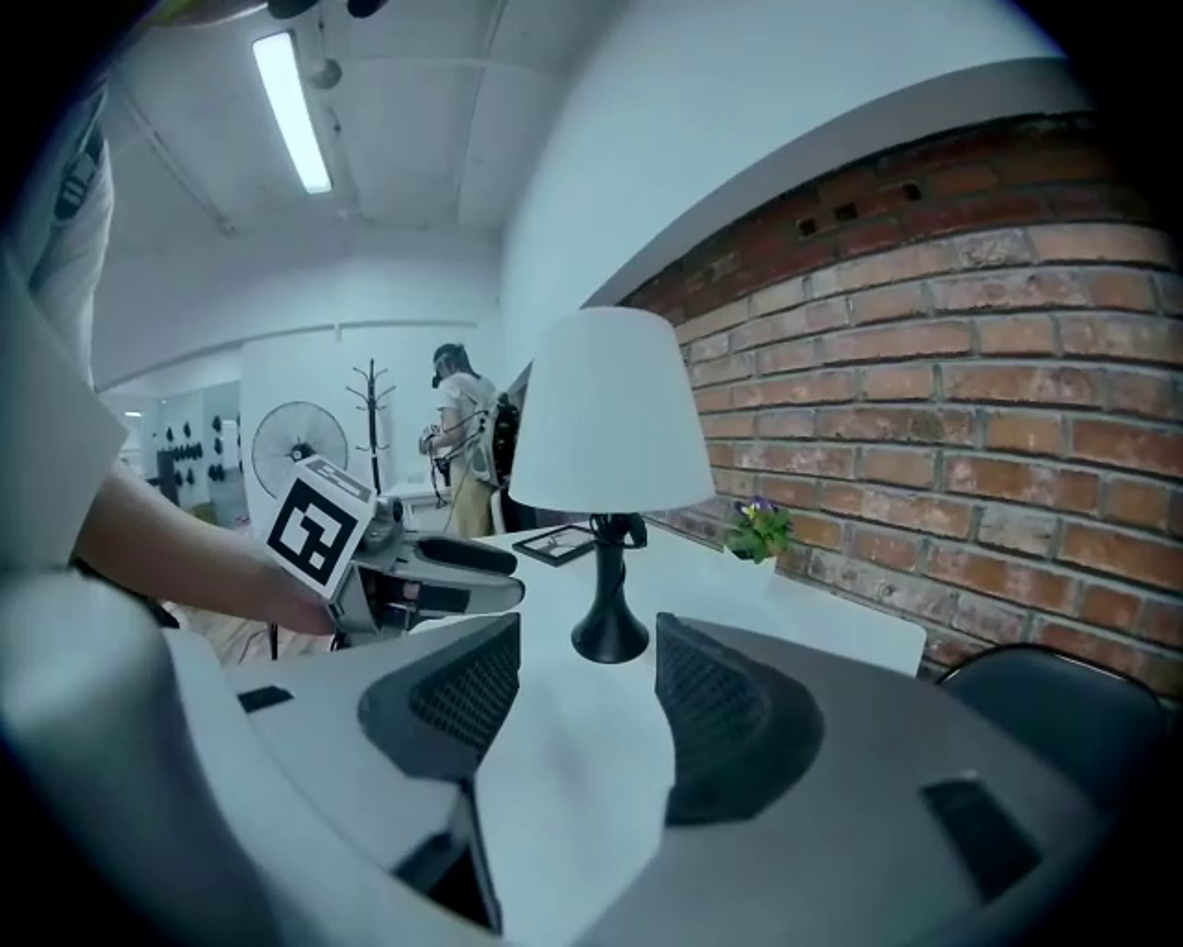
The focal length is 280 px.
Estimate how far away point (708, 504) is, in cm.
60.6
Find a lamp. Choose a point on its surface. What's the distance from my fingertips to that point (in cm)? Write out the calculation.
Where the fingertips would meet: pixel (572, 608), depth ≈ 10.7 cm
Lamp: pixel (607, 435), depth ≈ 21.2 cm
Forward = object depth - fingertip depth = 21.2 - 10.7 = 10.5 cm
Right of the fingertips ≈ 2.0 cm
Down from the fingertips ≈ -8.5 cm
Total distance = √(forward² + right² + down²) = √(10.5² + 2.0² + (-8.5)²) = 13.7 cm
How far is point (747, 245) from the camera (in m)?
0.425
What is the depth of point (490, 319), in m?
2.220
